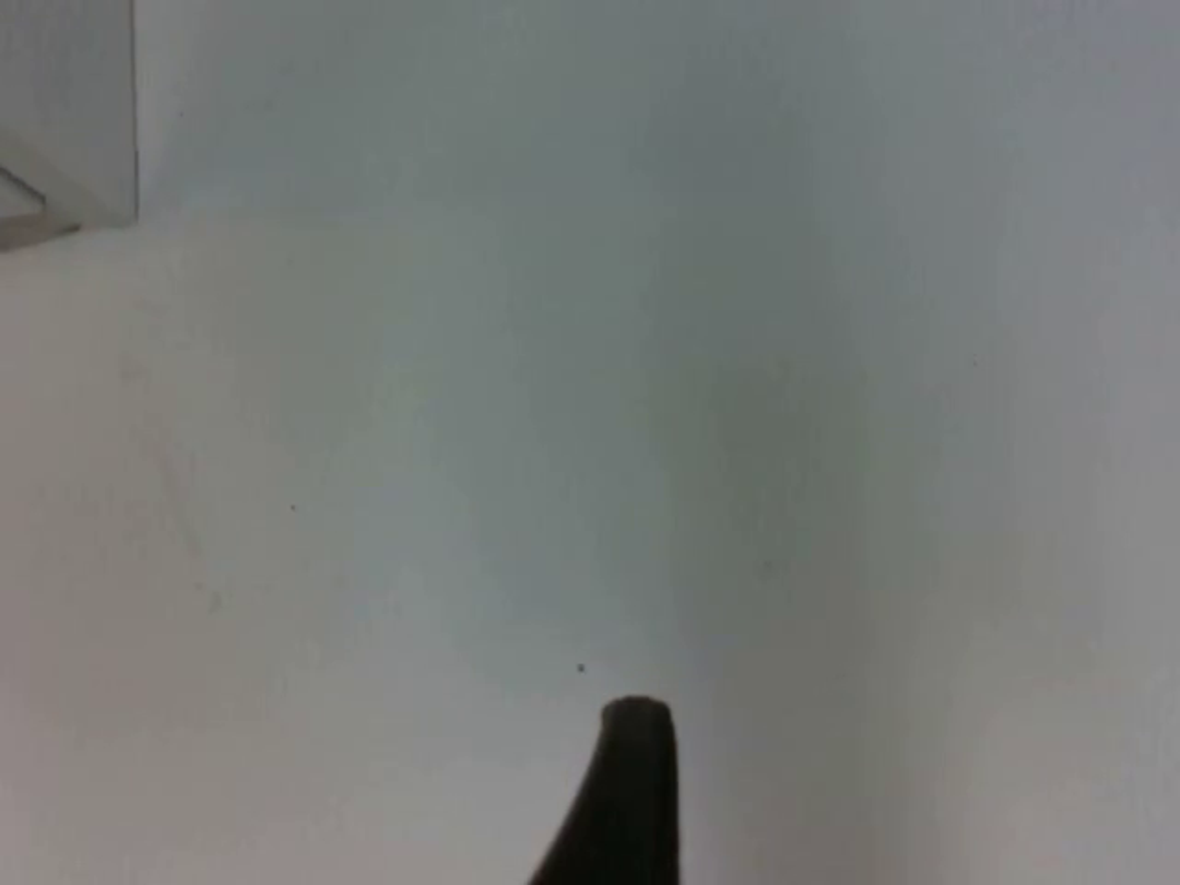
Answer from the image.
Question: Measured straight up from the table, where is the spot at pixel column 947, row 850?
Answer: 0.0 centimeters

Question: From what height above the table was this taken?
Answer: 33.4 centimeters

